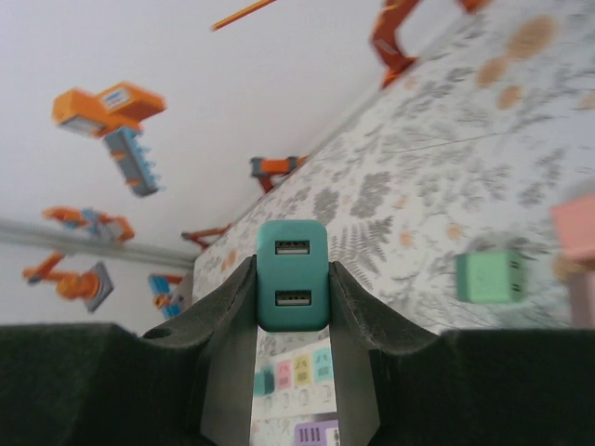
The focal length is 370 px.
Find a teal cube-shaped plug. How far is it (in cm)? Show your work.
Pixel: (490, 278)
Edge pixels: (489, 251), (490, 302)
Size in pixels = √((490 - 489)² + (302 - 251)²) = 51 px
Real size ≈ 4.0 cm
Distance from the camera = focal length × real size / size in pixels = 370 × 4.0 / 51 = 29.0 cm
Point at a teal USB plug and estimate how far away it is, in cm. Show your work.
Pixel: (292, 246)
Edge pixels: (293, 220), (293, 331)
Size in pixels = 331 - 220 = 111 px
Real size ≈ 3.8 cm
Distance from the camera = focal length × real size / size in pixels = 370 × 3.8 / 111 = 12.7 cm
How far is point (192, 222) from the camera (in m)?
0.851
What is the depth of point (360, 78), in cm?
50.2
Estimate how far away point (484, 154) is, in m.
0.344
